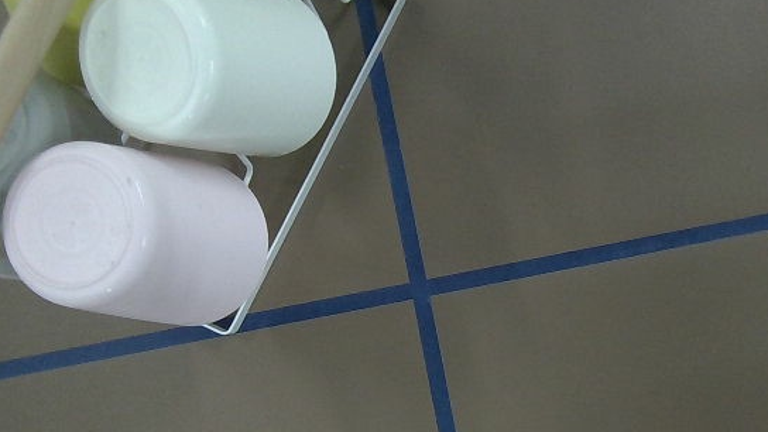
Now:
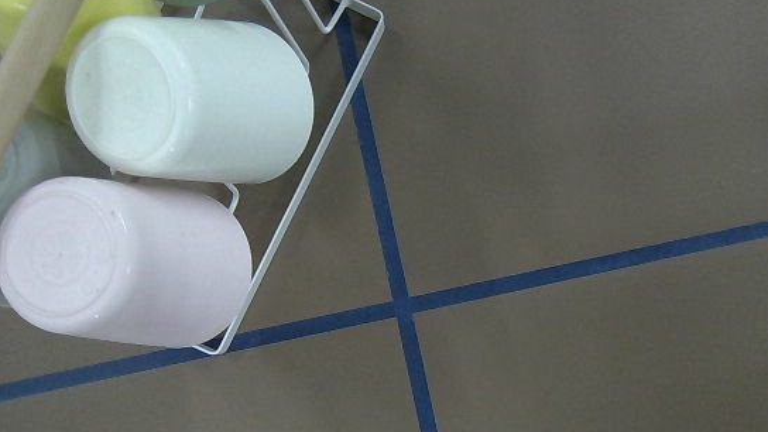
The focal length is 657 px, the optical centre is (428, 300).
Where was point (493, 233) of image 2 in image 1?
[514, 215]
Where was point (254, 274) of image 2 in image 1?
[269, 251]
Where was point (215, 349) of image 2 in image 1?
[226, 329]
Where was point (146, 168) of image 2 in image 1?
[161, 134]
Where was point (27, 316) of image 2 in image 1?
[36, 289]
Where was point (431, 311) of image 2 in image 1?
[449, 294]
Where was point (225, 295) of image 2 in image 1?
[241, 272]
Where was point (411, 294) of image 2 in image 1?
[429, 276]
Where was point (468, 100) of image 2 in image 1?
[491, 77]
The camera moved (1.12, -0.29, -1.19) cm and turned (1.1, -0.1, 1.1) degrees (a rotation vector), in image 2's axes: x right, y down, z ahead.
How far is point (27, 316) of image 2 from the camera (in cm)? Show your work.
Same point in image 1: (36, 289)
Lens distortion: small
Corrected for the turn = (36, 289) rotated by (-1.1, 0.1, -1.1) degrees = (38, 309)
Shift in x = 38 − 27 = 11 px
Pixels from centre = 38 − 428 = -390 px
Depth = (focal length × move right − pixels from centre × move ahead) ÷ shift = (657 × 1.12 − (-390) × (-1.19)) ÷ 11 = (735.84 − 464.1) ÷ 11 = 271.74 ÷ 11 = 24.7 cm
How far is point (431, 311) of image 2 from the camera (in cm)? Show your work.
Same point in image 1: (449, 294)
Lens distortion: small
Corrected for the turn = (449, 294) rotated by (-1.1, 0.1, -1.1) degrees = (450, 306)
Shift in x = 450 − 431 = 19 px
Pixels from centre = 450 − 428 = 22 px
Depth = (focal length × move right − pixels from centre × move ahead) ÷ shift = (657 × 1.12 − 22 × (-1.19)) ÷ 19 = (735.84 − (-26.18)) ÷ 19 = 762.02 ÷ 19 = 40.1 cm
